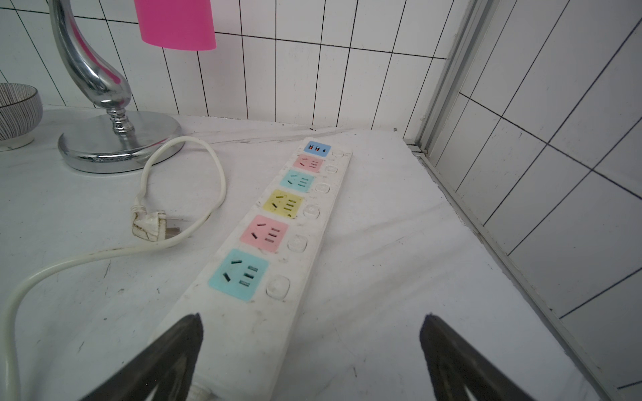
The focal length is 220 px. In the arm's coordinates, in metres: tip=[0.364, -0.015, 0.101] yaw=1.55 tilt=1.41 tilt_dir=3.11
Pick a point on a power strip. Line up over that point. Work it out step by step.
Power strip: pixel (246, 293)
Spot straight below the gripper: (302, 397)
Offset right in the picture: about -0.044 m
Offset up in the picture: about 0.046 m
Picture right, in the arm's axes = (cos(yaw), sin(yaw)) = (cos(1.55), sin(1.55)) = (0.021, 1.000)
Picture up, in the arm's axes = (-sin(yaw), cos(yaw)) = (-1.000, 0.021)
Move = offset right * picture right + offset up * picture up = -0.044 * (0.021, 1.000) + 0.046 * (-1.000, 0.021) = (-0.047, -0.043) m
New position = tip + move = (0.364, -0.015) + (-0.047, -0.043) = (0.317, -0.058) m
Distance to move = sqrt((-0.047)^2 + (-0.043)^2) = 0.064 m
Lined up before moving (within 0.02 m)? 0.064 >= 0.02, so no
